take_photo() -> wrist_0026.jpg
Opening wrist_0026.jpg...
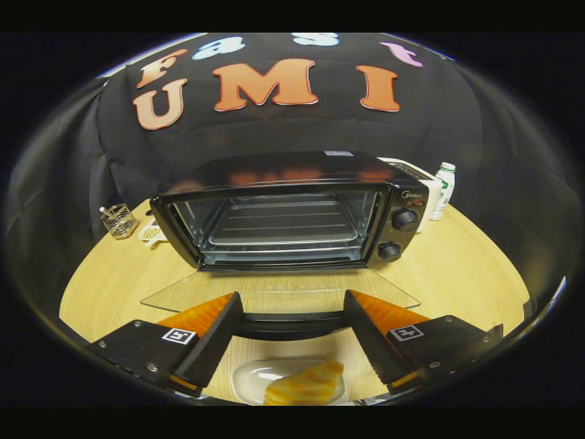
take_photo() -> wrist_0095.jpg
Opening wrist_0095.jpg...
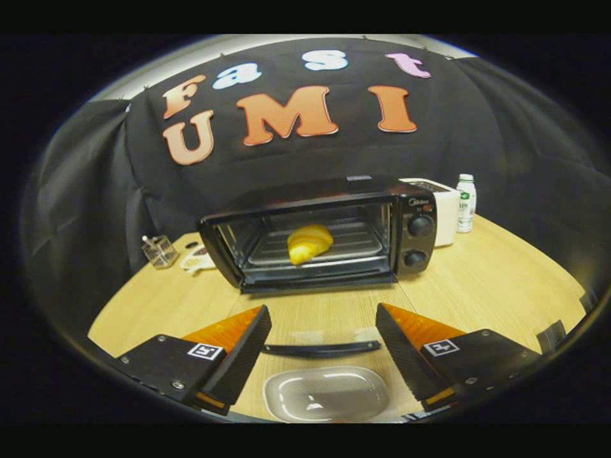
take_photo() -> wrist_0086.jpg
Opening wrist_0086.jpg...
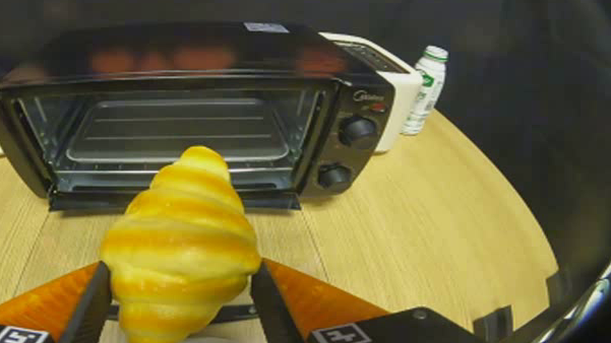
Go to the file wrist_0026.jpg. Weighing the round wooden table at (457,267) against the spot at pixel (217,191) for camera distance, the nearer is the spot at pixel (217,191).
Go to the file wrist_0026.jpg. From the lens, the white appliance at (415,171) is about 40.3 centimeters away.
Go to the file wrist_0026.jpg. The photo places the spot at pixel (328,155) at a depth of 36.6 centimeters.
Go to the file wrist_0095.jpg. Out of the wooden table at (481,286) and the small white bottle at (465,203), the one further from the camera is the small white bottle.
